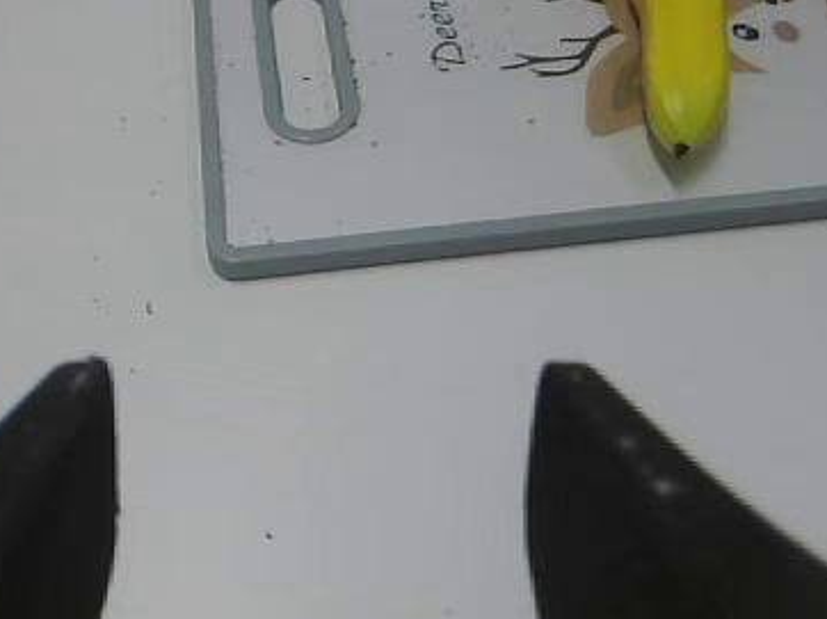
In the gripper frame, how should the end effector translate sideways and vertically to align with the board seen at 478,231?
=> right 6.3 centimeters / down 10.5 centimeters
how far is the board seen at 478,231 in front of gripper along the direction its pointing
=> 28.5 centimeters
